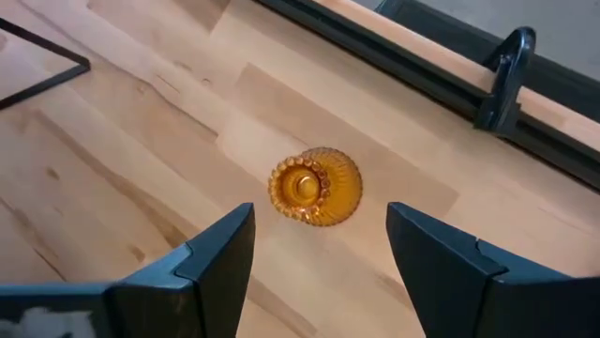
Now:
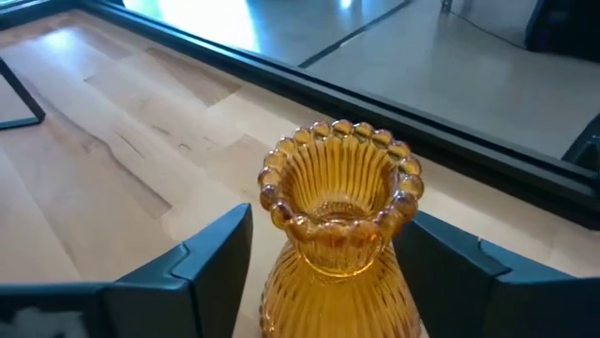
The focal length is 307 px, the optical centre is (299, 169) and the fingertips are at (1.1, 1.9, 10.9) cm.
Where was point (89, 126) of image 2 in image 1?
[130, 68]
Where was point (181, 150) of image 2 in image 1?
[206, 85]
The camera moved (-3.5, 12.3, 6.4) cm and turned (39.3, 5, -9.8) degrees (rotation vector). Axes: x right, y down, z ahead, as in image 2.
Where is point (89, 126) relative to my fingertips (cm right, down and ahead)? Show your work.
In image 1: (130, 68)
Lens distortion: small
Corrected for the turn = (130, 68) rotated by (-39.3, -5, 9.8) degrees = (97, 255)
Parallax in y = 255 - 126 = 129 px
Pixels from centre = 255 - 169 = 86 px
Depth = (focal length * move down - pixels from centre * move ahead) / parallax = (307 * 12.3 - 86 * 6.4) / 129 = (3776.1 - 550.4) / 129 = 3225.7 / 129 = 25.0 cm
Right of the camera ~ -17.3 cm
Down from the camera ~ -3.6 cm
From the fingertips = (right, down, depth) - fingertips = (-17.3, -3.6, 25.0) - (1.1, 1.9, 10.9) = (-18.4, -5.5, 14.1) cm
Is that point where the fingertips would close? no
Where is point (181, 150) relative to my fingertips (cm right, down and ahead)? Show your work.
In image 1: (206, 85)
Lens distortion: small
Corrected for the turn = (206, 85) rotated by (-39.3, -5, 9.8) degrees = (168, 286)
Parallax in y = 286 - 150 = 136 px
Pixels from centre = 286 - 169 = 117 px
Depth = (focal length * move down - pixels from centre * move ahead) / parallax = (307 * 12.3 - 117 * 6.4) / 136 = (3776.1 - 748.8) / 136 = 3027.3 / 136 = 22.3 cm
Right of the camera = (x - centre x) * depth / focal length = (181 - 299) * 22.3 / 307 = -8.6 cm
Down from the camera = (y - centre y) * depth / focal length = (150 - 169) * 22.3 / 307 = -1.4 cm
From the fingertips = (right, down, depth) - fingertips = (-8.6, -1.4, 22.3) - (1.1, 1.9, 10.9) = (-9.7, -3.3, 11.4) cm
Is that point where the fingertips would close? no
